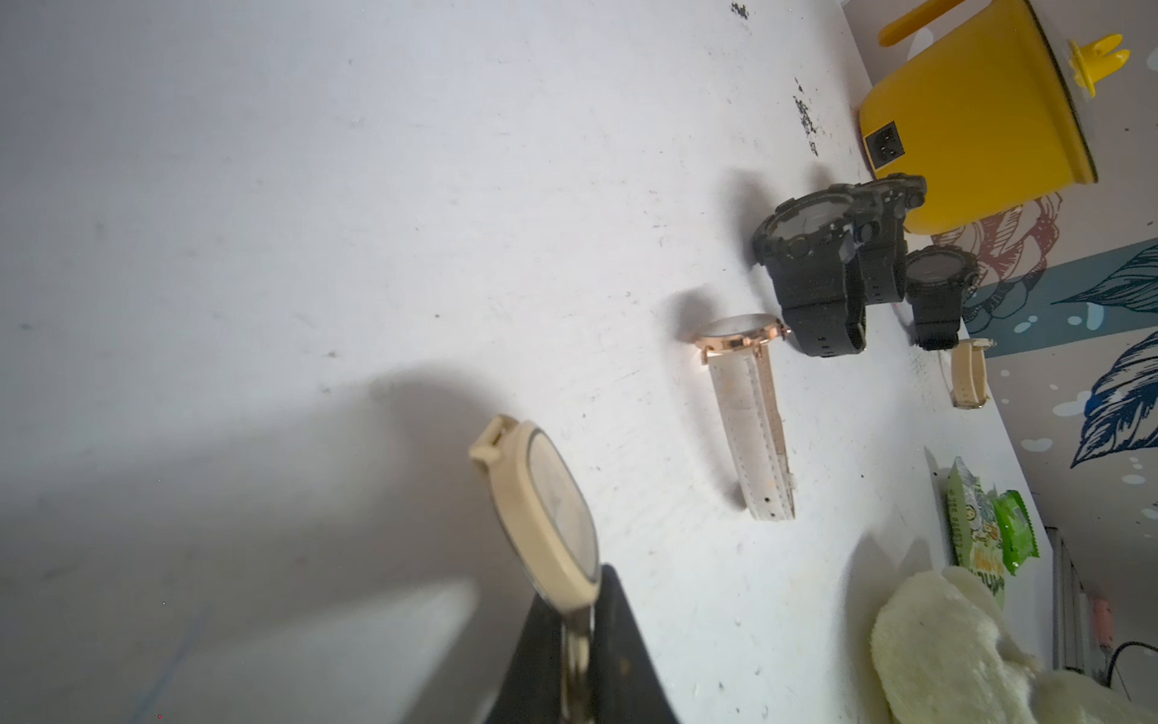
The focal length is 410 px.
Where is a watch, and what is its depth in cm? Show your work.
Location: (942, 273)
Opposite edges: (942, 245), (942, 349)
Span in the image = 349 - 245 = 104 px
True span: about 7.8 cm
Distance = focal length * true span / span in the image = 410 * 7.8 / 104 = 30.8 cm
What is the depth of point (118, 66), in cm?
7.6
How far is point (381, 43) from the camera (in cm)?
10.9
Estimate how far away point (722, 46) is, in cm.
25.2
